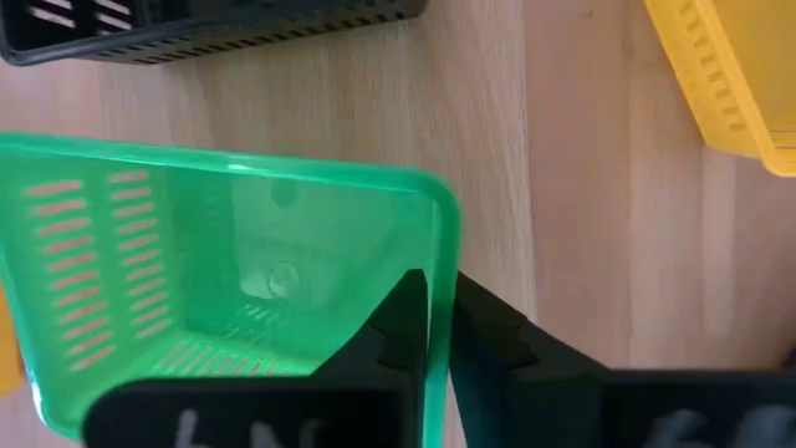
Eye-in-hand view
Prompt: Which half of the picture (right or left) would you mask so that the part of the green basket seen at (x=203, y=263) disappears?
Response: Left

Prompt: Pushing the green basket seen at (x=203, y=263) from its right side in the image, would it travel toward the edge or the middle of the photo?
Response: The edge

